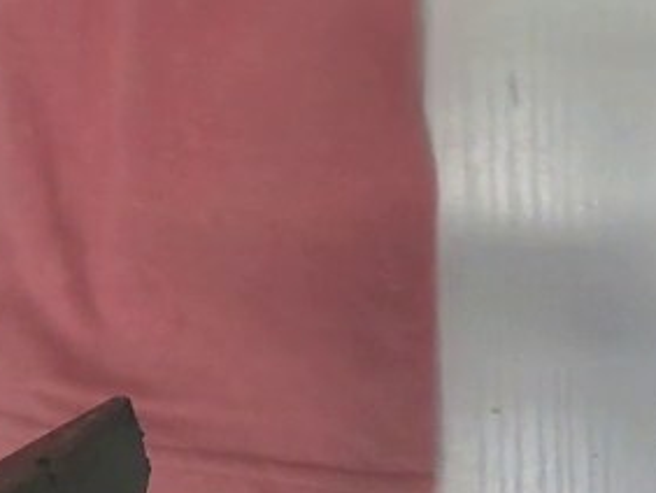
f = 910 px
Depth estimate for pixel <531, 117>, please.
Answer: Depth: 23.2 cm.
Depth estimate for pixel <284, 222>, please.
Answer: Depth: 25.5 cm.
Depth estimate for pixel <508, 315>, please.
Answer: Depth: 23.8 cm.
